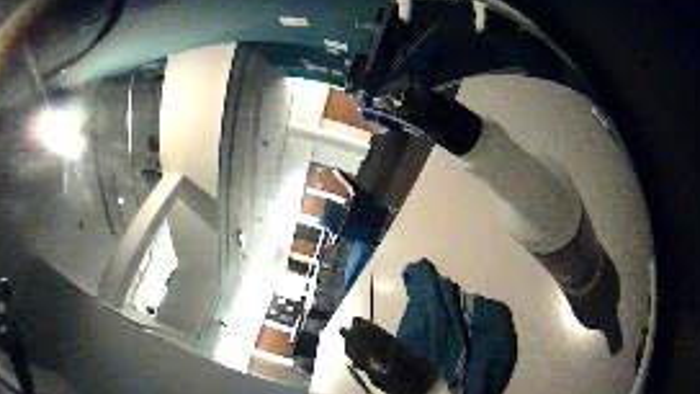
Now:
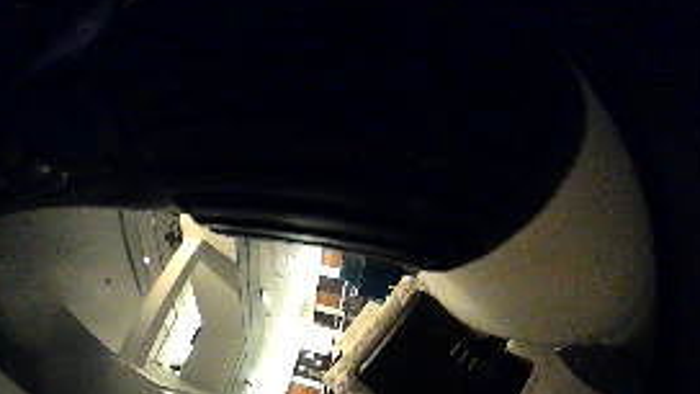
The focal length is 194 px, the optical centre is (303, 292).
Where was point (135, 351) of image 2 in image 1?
[112, 290]
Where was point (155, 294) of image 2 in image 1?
[133, 232]
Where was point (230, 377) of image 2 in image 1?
[205, 317]
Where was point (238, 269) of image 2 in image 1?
[217, 207]
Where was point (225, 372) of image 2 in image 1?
[200, 312]
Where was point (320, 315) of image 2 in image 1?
[295, 263]
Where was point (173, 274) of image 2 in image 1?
[150, 212]
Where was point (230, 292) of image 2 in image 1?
[208, 231]
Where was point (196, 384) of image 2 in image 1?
[173, 325]
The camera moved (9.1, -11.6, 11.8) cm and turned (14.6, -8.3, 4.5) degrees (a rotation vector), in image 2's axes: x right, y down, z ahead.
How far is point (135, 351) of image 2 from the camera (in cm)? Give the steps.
Same point in image 1: (112, 290)
Lens distortion: too large to triangulate
Depth ~ 218.1 cm
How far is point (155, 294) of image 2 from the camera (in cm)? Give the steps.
Same point in image 1: (133, 232)
Lens distortion: too large to triangulate
Depth ~ 268.5 cm
